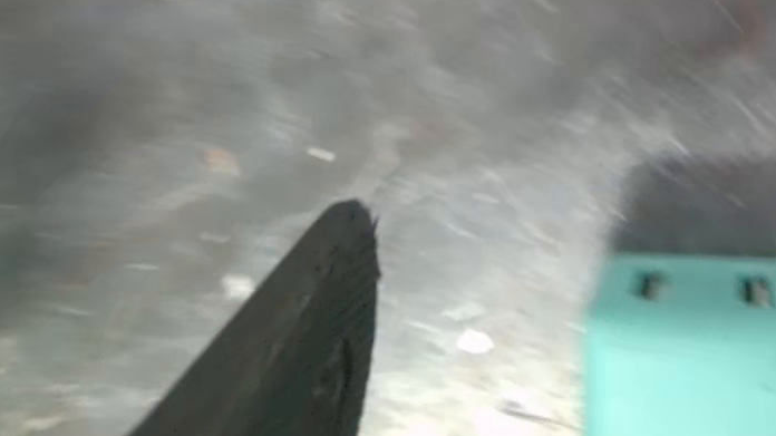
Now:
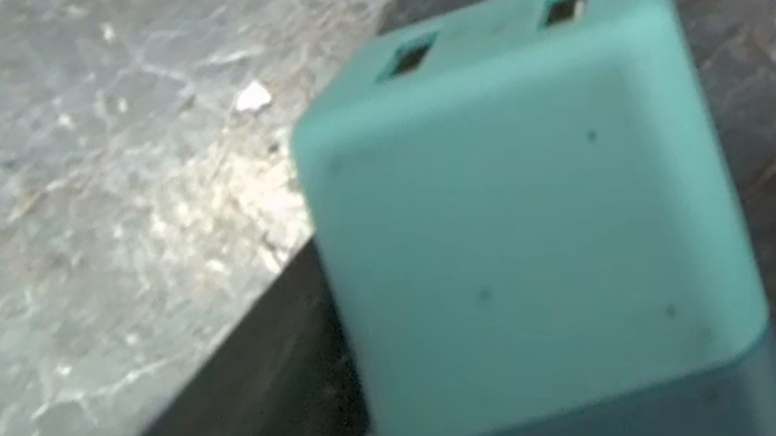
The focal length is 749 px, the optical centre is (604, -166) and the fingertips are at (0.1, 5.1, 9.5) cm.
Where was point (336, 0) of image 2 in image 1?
[527, 272]
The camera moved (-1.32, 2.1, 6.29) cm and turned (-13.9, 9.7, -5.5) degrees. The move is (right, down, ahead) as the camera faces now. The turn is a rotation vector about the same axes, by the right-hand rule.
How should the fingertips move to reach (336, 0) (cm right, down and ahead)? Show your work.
Match in image 1: (527, 272)
Lens distortion: small, but non-square pixels can throw off triangulation
Depth ~ 9.6 cm
Right of the camera = (x - centre x) * depth / focal length = (336 - 604) * 9.6 / 749 = -3.4 cm
Down from the camera = (y - centre y) * depth / focal length = (0 - (-166)) * 9.6 / 749 = 2.1 cm
Offset = (right, down, depth) - fingertips = (-3.4, 2.1, 9.6) - (0.1, 5.1, 9.5) = (-3.5, -3.0, 0.1) cm
Between the fingers? no
